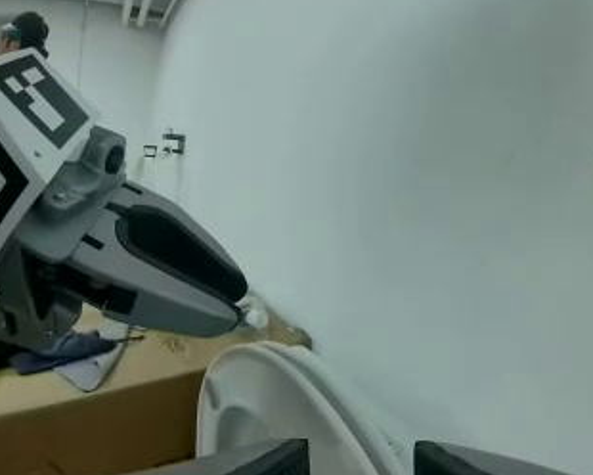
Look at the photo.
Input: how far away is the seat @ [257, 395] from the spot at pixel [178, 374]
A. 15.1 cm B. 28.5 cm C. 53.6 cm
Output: B
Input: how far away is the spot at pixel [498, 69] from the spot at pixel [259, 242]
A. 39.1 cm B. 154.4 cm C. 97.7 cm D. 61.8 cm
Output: D
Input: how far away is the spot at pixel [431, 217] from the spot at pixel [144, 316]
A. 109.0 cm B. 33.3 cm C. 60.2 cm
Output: B
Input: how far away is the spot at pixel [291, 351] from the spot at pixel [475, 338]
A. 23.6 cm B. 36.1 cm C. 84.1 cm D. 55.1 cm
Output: A
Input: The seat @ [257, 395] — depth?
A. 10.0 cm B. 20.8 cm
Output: B
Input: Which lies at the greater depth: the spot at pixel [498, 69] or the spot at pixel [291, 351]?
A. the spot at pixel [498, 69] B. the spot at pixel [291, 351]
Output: A
